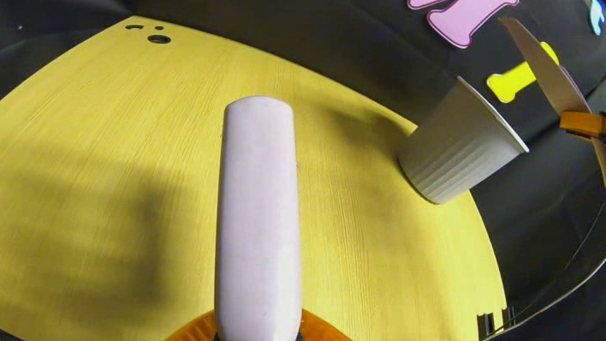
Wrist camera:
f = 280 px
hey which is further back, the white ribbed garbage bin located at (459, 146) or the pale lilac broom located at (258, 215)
the white ribbed garbage bin
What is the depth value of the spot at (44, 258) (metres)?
roughly 0.14 m
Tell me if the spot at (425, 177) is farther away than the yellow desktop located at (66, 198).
yep
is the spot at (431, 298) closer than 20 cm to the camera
nope
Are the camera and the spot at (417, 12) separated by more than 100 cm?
nope
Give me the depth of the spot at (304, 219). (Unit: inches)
roughly 13 in
